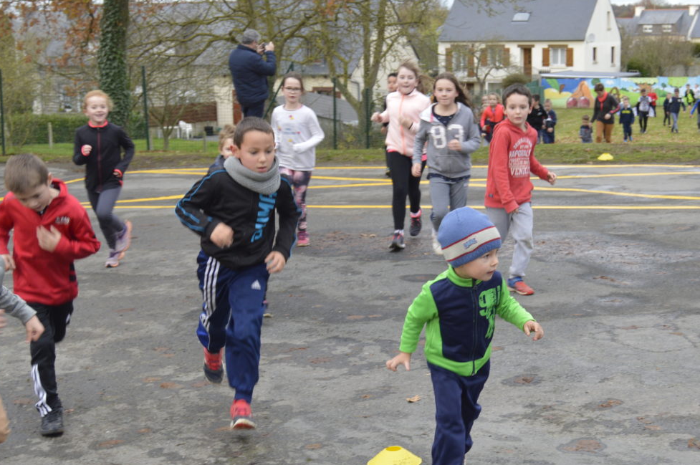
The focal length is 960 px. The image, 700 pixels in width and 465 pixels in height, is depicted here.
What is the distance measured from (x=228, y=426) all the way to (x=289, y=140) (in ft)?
17.5

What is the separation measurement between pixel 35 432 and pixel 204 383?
114 cm

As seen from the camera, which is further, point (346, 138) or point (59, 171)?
point (346, 138)

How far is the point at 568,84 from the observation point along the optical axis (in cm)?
6568

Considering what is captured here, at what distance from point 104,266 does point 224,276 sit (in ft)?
16.6

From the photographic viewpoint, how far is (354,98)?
35209 millimetres

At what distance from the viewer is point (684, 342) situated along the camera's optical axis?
6.54m

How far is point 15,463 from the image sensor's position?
5.03 m

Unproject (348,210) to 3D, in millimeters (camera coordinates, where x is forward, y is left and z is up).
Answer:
(13517, 16, 311)

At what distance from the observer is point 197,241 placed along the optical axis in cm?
1136

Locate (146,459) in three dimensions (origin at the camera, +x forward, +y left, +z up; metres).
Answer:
(4.98, 1.04, -1.17)

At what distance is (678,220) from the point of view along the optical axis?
37.4ft

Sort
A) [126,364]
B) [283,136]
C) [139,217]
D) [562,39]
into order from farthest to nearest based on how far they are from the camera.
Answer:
[562,39] > [139,217] > [283,136] > [126,364]

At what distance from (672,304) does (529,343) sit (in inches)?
63.4

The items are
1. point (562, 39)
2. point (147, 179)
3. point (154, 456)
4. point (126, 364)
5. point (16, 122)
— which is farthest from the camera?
point (562, 39)

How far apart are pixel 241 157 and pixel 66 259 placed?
3.77 feet

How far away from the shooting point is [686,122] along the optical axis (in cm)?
4711

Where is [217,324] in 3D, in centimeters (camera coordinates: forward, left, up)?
(576, 79, -55)

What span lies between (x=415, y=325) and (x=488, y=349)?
380 millimetres

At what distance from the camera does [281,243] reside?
554 centimetres

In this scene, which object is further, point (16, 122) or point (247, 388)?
point (16, 122)

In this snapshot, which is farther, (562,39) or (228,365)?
(562,39)

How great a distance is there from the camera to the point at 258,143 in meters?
5.39
